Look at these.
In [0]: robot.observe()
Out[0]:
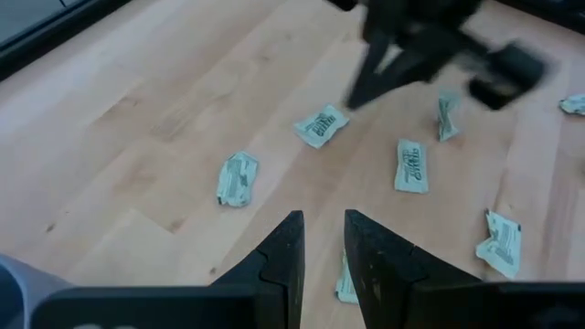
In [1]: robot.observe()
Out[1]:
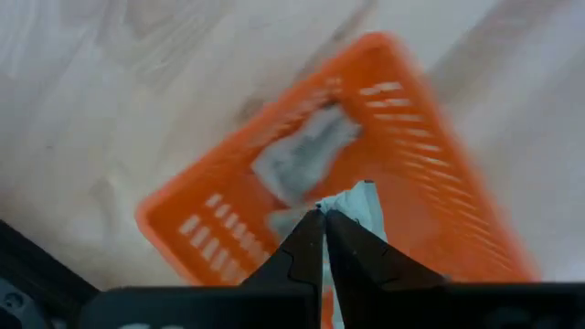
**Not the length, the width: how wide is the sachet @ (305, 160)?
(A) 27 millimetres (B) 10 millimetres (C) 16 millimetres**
(A) 27 millimetres

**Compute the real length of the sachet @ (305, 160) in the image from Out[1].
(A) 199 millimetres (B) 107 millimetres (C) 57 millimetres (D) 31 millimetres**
(C) 57 millimetres

